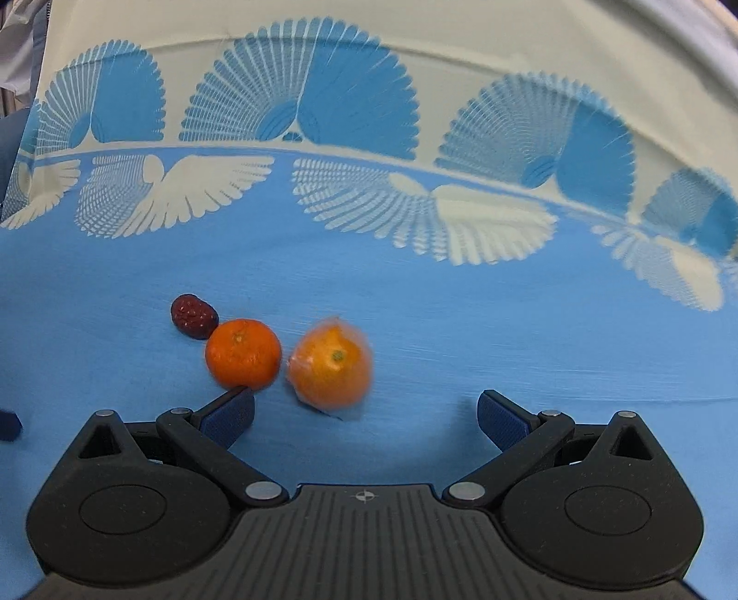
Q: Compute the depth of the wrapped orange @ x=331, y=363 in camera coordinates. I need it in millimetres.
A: 137 millimetres, roughly.
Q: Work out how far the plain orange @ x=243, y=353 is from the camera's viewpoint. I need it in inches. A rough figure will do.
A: 6 inches.
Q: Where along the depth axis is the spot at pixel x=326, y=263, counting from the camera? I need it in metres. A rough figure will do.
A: That's 0.23 metres.
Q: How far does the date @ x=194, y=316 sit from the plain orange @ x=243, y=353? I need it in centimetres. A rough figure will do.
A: About 5 centimetres apart.
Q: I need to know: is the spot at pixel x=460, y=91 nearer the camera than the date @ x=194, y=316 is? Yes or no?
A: No.
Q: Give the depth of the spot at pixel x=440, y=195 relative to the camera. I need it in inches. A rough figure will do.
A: The depth is 13 inches.
